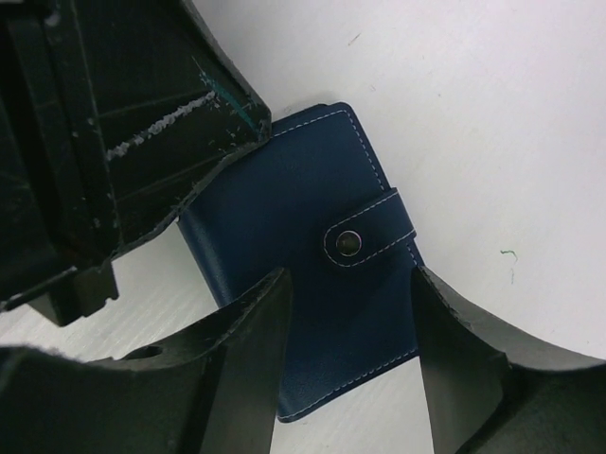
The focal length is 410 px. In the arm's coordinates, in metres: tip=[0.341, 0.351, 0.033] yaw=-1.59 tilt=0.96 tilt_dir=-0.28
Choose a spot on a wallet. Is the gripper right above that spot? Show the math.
Wallet: at (298, 210)
Spot straight below the gripper: (347, 273)
Offset right in the picture: about -0.017 m
Offset up in the picture: about 0.024 m
Picture right, in the arm's axes = (cos(yaw), sin(yaw)) = (cos(-1.59), sin(-1.59)) = (-0.019, -1.000)
Picture up, in the arm's axes = (-sin(yaw), cos(yaw)) = (1.000, -0.019)
Move = offset right * picture right + offset up * picture up = -0.017 * (-0.019, -1.000) + 0.024 * (1.000, -0.019) = (0.024, 0.017) m
Target = tip + move = (0.341, 0.351) + (0.024, 0.017) = (0.365, 0.368) m
Length of the move = sqrt(0.024^2 + 0.017^2) = 0.029 m
Lined up (within 0.02 m)? 0.029 >= 0.02, so no
